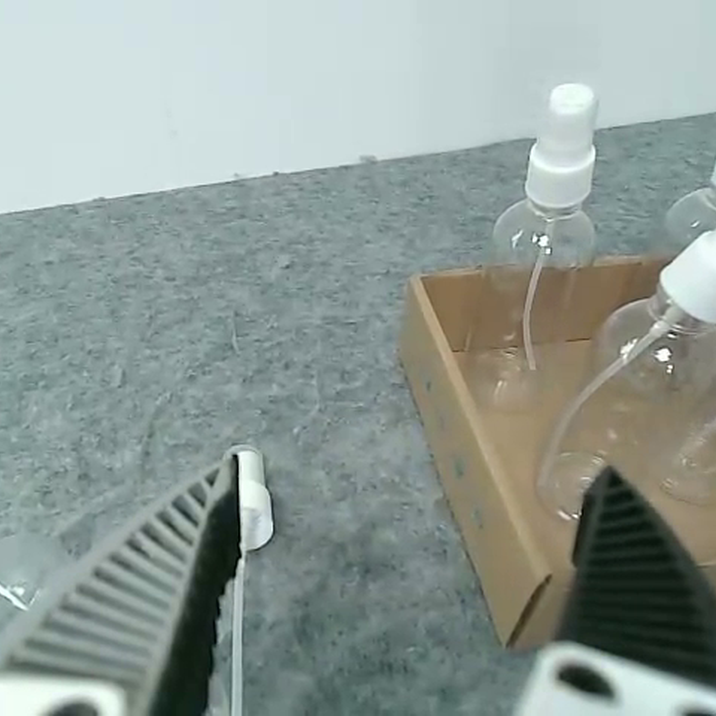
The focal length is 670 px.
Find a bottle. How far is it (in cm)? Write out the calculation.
Position in the image: (545, 231)
Opposite edges: (494, 228), (583, 265)
Size in the image = sqrt((583 - 494)**2 + (265 - 228)**2) = 96 px
True size ~ 3.8 cm
Distance = focal length * true size / size in the image = 670 * 3.8 / 96 = 26.5 cm
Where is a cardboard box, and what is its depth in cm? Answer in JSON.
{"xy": [485, 451], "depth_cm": 23.7}
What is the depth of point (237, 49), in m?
0.448
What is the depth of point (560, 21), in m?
0.499
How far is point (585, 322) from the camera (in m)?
0.344
